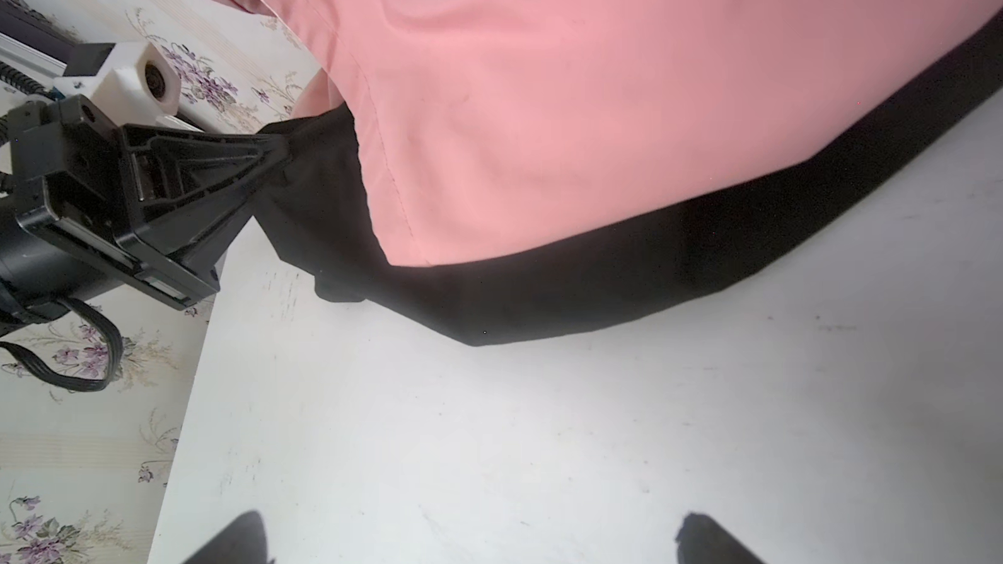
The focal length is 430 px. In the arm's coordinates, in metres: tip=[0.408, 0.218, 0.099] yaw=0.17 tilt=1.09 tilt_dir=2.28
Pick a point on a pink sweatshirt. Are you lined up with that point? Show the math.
Pink sweatshirt: at (575, 82)
Going straight down, the gripper lands at: (638, 514)
Error right in the picture ≈ 0.022 m (measured in the arm's xy plane; from this camera angle, the point appears left of the landing spot)
Error up in the picture ≈ 0.141 m
Picture right, in the arm's axes = (cos(yaw), sin(yaw)) = (cos(0.17), sin(0.17)) = (0.986, 0.169)
Picture up, in the arm's axes = (-sin(yaw), cos(yaw)) = (-0.169, 0.986)
Move = error right × picture right + error up × picture up = 0.022 × (0.986, 0.169) + 0.141 × (-0.169, 0.986) = (-0.002, 0.143) m
Goal = tip + move = (0.408, 0.218) + (-0.002, 0.143) = (0.406, 0.361) m
Length of the move = √((-0.002)² + 0.143²) = 0.143 m
Lined up (within 0.02 m)? 0.143 ≥ 0.02, so no
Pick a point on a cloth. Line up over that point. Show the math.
Cloth: at (575, 284)
Going straight down, the gripper lands at: (638, 514)
Error right in the picture ≈ -0.005 m
Error up in the picture ≈ 0.081 m
Picture right, in the arm's axes = (cos(yaw), sin(yaw)) = (cos(0.17), sin(0.17)) = (0.986, 0.169)
Picture up, in the arm's axes = (-sin(yaw), cos(yaw)) = (-0.169, 0.986)
Move = error right × picture right + error up × picture up = -0.005 × (0.986, 0.169) + 0.081 × (-0.169, 0.986) = (-0.019, 0.079) m
Goal = tip + move = (0.408, 0.218) + (-0.019, 0.079) = (0.389, 0.297) m
Length of the move = √((-0.019)² + 0.079²) = 0.081 m
Lined up before moving (within 0.02 m)? 0.081 ≥ 0.02, so no
